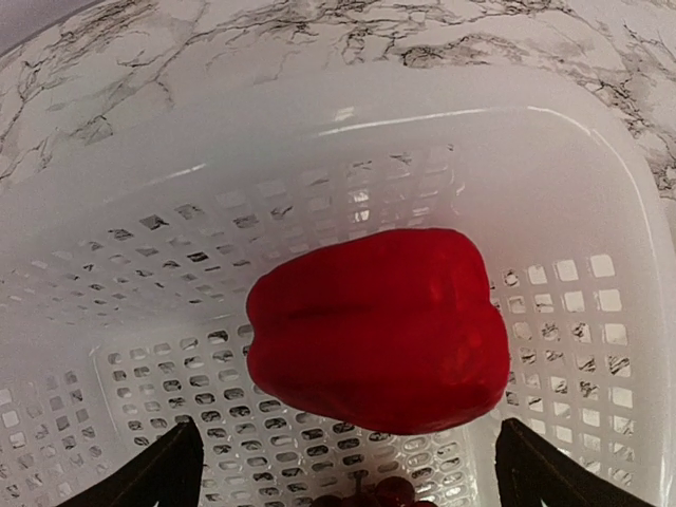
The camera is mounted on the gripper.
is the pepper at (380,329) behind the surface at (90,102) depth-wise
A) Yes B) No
B)
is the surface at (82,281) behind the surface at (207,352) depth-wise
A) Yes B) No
B)
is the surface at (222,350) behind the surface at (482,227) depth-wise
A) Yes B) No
A)
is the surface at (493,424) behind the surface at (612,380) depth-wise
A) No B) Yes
B)
